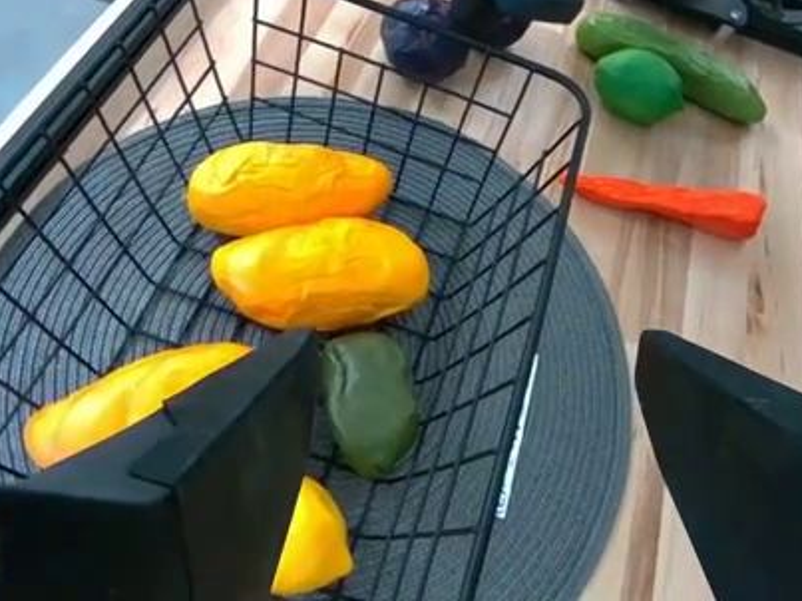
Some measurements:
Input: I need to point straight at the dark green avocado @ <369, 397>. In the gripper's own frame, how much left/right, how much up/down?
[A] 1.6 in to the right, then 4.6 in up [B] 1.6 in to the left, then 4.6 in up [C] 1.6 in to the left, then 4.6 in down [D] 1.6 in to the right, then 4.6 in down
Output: C
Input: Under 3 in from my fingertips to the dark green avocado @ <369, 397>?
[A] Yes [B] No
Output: B
